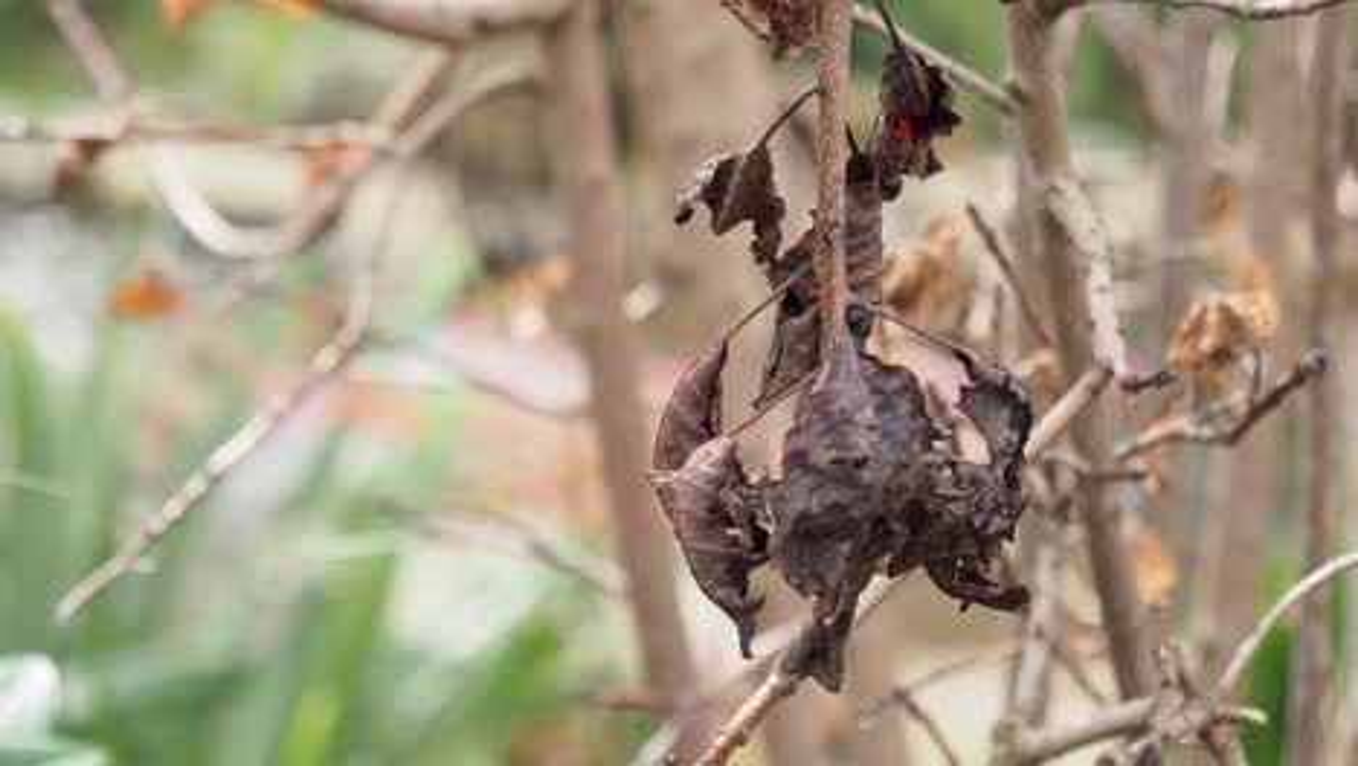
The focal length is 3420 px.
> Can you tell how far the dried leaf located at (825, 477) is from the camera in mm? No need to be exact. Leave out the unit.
797
